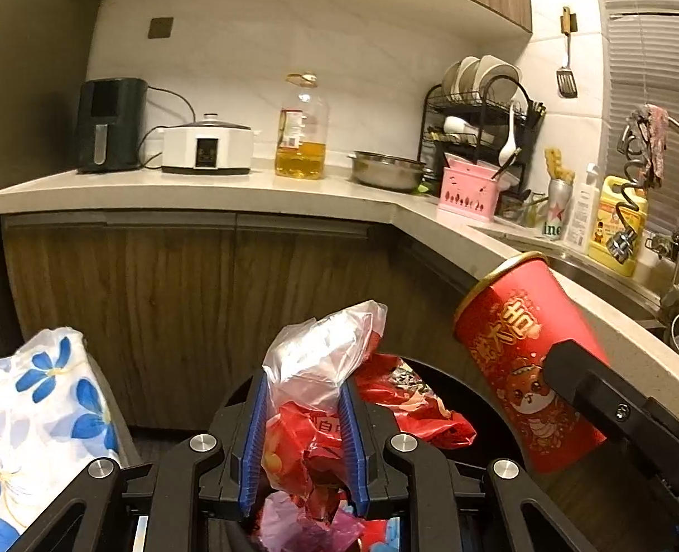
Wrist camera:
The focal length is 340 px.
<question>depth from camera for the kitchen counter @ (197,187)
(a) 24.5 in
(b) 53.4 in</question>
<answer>(a)</answer>
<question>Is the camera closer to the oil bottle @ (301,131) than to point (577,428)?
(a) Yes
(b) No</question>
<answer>(b)</answer>
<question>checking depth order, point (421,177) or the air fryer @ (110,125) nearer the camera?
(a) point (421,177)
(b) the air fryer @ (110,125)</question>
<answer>(b)</answer>
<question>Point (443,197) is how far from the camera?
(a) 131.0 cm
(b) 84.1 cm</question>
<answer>(b)</answer>
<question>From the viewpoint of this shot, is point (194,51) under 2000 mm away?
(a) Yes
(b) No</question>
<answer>(a)</answer>
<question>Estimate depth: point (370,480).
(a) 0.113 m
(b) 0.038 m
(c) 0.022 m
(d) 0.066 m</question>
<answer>(d)</answer>
